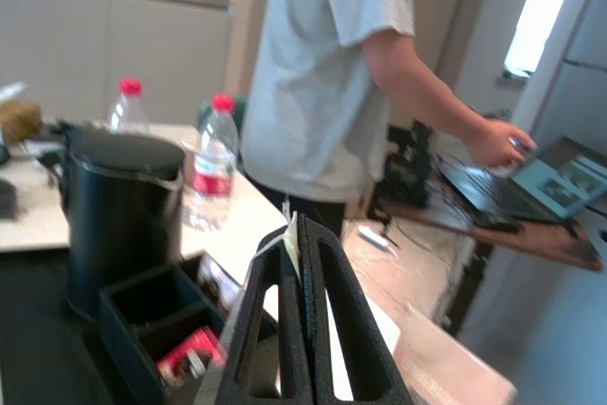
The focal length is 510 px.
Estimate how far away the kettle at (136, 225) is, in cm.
54.2
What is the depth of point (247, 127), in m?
1.164
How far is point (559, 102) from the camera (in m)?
1.509
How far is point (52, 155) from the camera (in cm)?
95.8
